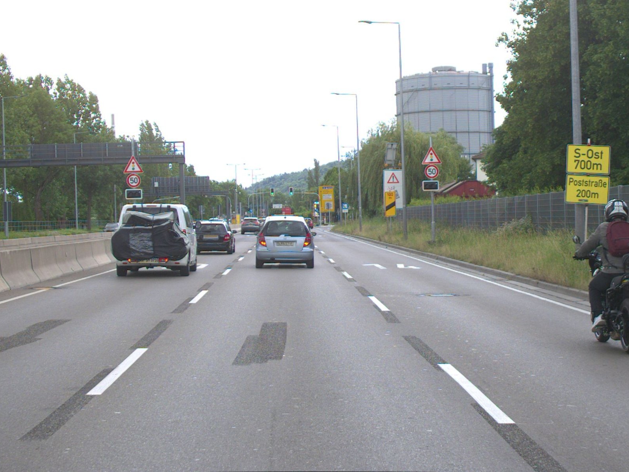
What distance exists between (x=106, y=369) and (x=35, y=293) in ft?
44.0

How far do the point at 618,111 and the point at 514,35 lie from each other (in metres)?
9.01

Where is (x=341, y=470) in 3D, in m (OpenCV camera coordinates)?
(0.16, 1.39, 8.04)

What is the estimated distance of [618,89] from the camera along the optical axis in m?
58.2

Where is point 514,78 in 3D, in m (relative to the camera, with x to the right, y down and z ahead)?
(9.76, -7.61, 65.65)

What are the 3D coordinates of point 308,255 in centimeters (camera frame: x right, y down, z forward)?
(-17, 57, 3937)

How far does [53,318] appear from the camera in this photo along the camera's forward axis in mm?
20173

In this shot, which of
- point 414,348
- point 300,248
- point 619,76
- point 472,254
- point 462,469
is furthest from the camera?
point 619,76

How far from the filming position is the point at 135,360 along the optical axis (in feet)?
47.2

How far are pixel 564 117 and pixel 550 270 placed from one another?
33900mm

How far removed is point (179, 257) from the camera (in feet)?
107

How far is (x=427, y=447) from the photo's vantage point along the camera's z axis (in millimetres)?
8901

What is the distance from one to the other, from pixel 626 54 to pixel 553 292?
3271 cm

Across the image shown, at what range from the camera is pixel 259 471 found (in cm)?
807

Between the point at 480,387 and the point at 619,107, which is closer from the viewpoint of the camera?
the point at 480,387

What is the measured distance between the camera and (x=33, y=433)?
954 cm

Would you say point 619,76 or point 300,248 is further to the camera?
point 619,76

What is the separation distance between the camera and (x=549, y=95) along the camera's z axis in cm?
6289

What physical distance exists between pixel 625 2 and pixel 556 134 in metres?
7.09

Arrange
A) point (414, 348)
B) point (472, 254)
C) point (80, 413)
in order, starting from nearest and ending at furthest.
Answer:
point (80, 413) → point (414, 348) → point (472, 254)

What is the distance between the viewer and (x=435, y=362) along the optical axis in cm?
1423

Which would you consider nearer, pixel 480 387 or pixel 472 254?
pixel 480 387

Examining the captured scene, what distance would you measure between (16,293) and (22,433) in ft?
56.2
